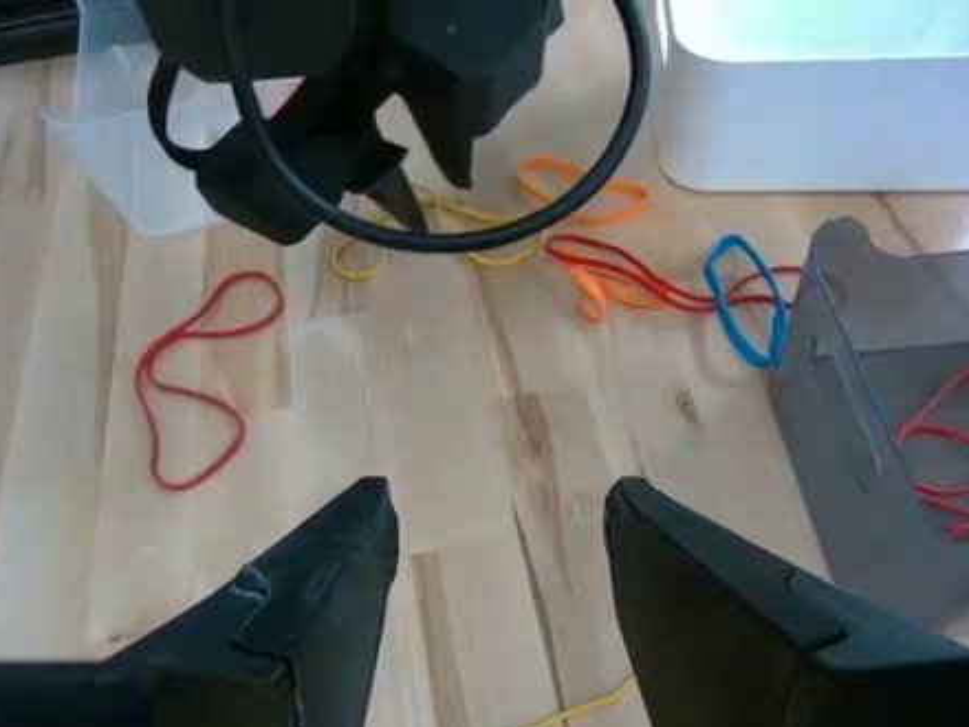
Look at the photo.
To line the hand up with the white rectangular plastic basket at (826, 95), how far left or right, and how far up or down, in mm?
right: 161, then up: 67
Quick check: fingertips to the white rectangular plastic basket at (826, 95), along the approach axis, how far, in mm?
251
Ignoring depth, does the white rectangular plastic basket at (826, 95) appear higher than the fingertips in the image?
yes
